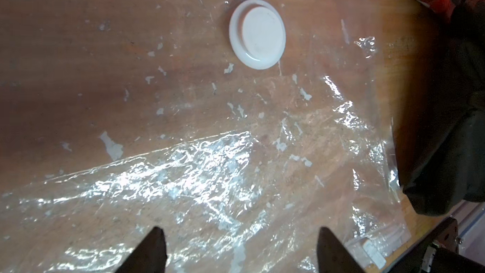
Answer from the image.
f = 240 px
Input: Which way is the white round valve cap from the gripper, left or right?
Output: right
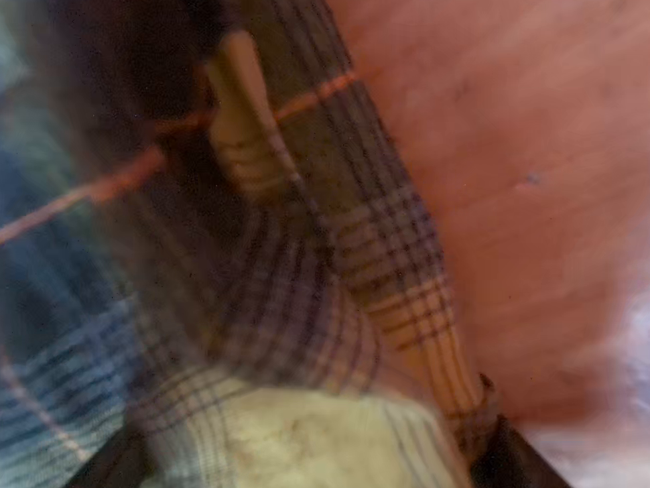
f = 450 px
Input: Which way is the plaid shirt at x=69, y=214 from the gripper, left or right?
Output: left
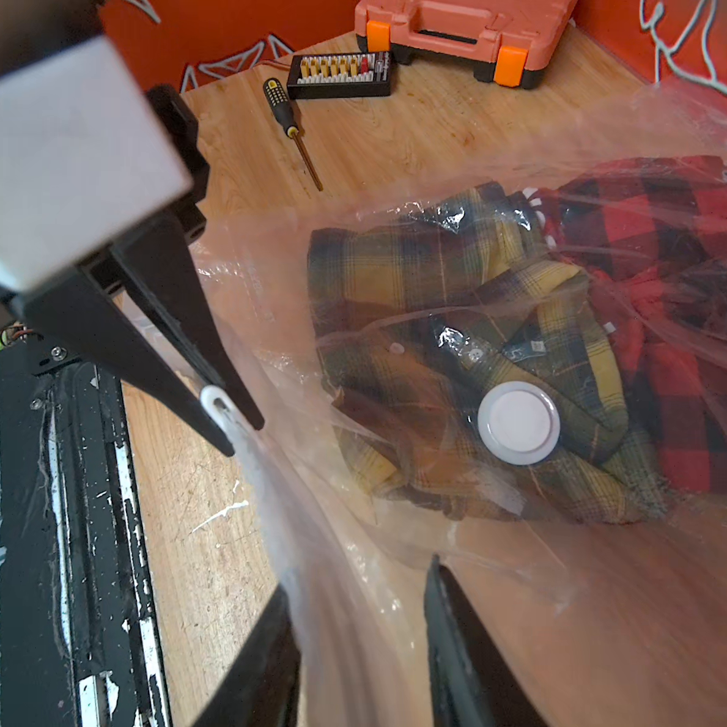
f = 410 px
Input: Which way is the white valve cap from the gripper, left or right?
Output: right
